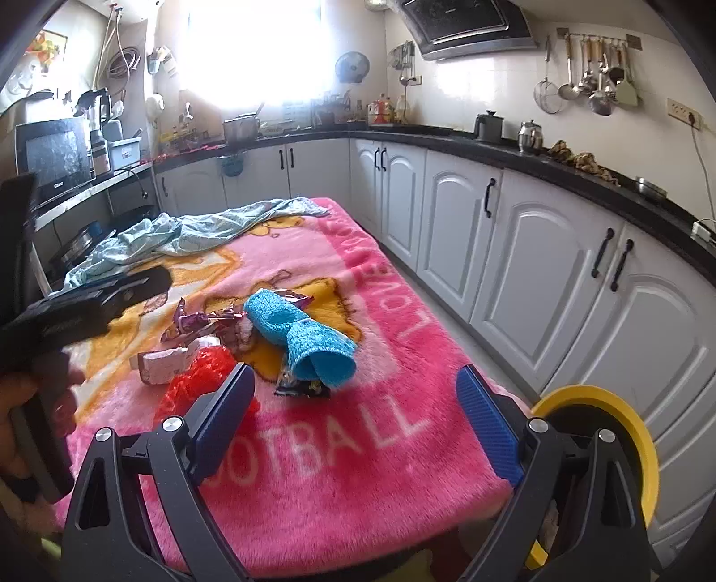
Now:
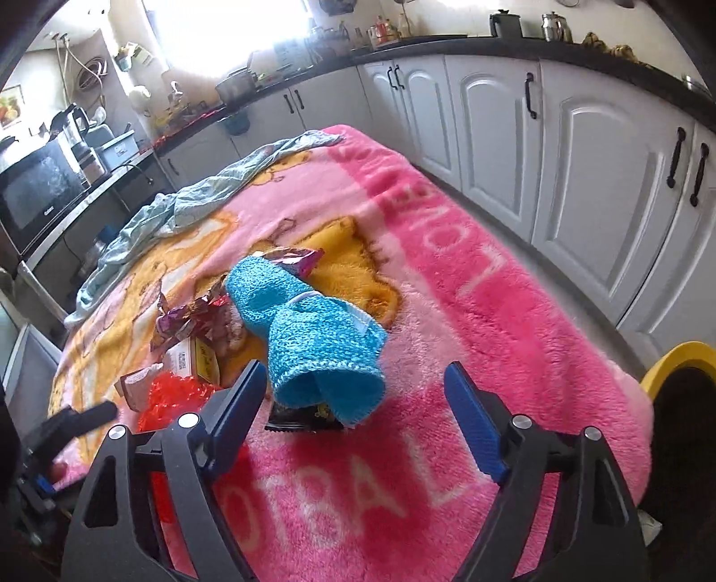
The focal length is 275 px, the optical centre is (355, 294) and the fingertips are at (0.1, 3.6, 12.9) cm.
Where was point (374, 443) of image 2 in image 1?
[342, 409]
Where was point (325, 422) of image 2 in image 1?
[314, 393]
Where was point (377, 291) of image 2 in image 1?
[347, 328]
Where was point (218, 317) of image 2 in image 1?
[233, 326]
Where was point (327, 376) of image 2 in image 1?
[323, 361]
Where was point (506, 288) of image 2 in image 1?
[428, 335]
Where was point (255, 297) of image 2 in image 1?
[273, 315]
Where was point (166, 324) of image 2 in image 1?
[189, 322]
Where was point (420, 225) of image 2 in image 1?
[380, 292]
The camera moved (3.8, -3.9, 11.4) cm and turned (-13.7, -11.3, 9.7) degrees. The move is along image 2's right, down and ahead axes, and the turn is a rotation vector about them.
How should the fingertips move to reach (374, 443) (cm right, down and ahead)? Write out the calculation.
Same point in image 1: (342, 409)
Lens distortion: large, but it has little effect on this depth
With the camera's turn undone = (342, 409) rotated by (13.7, 11.3, -9.7) degrees = (409, 335)
Shift in y = 335 − 443 = -108 px
Pixels from centre = 335 − 294 = 41 px
Depth = (focal length × move down − pixels from centre × move ahead) / shift = (275 × (-3.9) − 41 × 11.4) / (-108) = (-1072.5 − 467.4) / (-108) = -1539.9 / (-108) = 14.3 cm
Right of the camera ≈ 1.1 cm
Down from the camera ≈ 8.7 cm
Offset = (right, down, depth) − fingertips = (1.1, 8.7, 14.3) − (0.1, 3.6, 12.9) = (1.0, 5.1, 1.4) cm
Would closing now pinch that exact spot? no
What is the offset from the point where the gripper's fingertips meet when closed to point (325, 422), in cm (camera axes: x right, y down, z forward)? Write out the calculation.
Same point in image 1: (314, 393)
Lens distortion: small
With the camera's turn undone = (314, 393) rotated by (13.7, 11.3, -9.7) degrees = (380, 324)
Shift in y = 324 − 422 = -98 px
Pixels from centre = 324 − 294 = 30 px
Depth = (focal length × move down − pixels from centre × move ahead) / shift = (275 × (-3.9) − 30 × 11.4) / (-98) = (-1072.5 − 342) / (-98) = -1414.5 / (-98) = 14.4 cm
Right of the camera ≈ -1.7 cm
Down from the camera ≈ 7.3 cm
Offset = (right, down, depth) − fingertips = (-1.7, 7.3, 14.4) − (0.1, 3.6, 12.9) = (-1.8, 3.7, 1.5) cm
Would closing now pinch that exact spot? no
